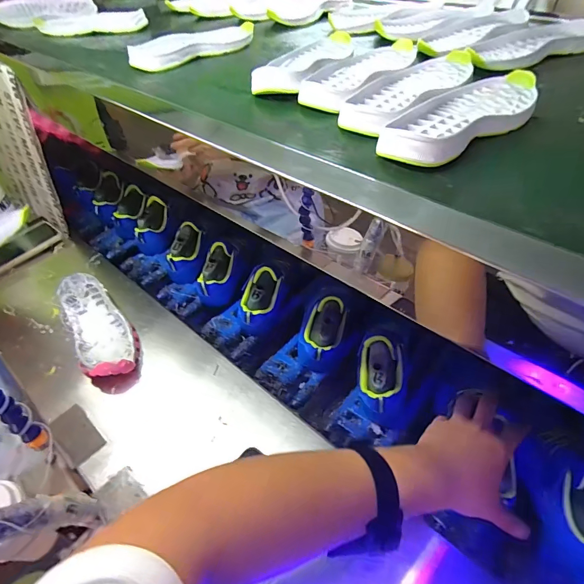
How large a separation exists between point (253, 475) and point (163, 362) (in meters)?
0.39

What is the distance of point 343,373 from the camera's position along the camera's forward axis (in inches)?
24.58

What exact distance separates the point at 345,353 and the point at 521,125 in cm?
39.3

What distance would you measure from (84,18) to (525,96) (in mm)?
925

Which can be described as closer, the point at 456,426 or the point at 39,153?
the point at 456,426

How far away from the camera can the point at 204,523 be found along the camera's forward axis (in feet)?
0.85

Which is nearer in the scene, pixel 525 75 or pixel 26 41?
pixel 525 75

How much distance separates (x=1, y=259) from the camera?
826 mm

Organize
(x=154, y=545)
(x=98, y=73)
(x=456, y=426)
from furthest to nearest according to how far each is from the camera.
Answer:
(x=98, y=73) > (x=456, y=426) > (x=154, y=545)

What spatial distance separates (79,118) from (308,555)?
49.10 inches

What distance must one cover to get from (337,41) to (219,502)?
0.65 m

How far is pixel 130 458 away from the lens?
0.51 metres

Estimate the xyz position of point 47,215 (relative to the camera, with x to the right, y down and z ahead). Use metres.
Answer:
(-0.565, -0.178, 0.888)

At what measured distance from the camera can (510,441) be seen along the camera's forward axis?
16.97 inches

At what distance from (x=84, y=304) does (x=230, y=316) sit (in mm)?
260

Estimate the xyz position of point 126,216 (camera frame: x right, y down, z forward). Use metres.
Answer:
(-0.388, -0.177, 0.900)

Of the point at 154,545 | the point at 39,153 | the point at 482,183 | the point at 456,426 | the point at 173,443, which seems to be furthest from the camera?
the point at 39,153

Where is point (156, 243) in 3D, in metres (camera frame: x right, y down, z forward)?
(-0.303, -0.108, 0.860)

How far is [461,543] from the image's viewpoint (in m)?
0.46

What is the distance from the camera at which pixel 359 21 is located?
2.350 ft

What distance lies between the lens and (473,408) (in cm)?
45.6

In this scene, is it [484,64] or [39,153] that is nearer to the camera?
[484,64]

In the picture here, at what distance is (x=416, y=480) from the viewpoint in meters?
0.34
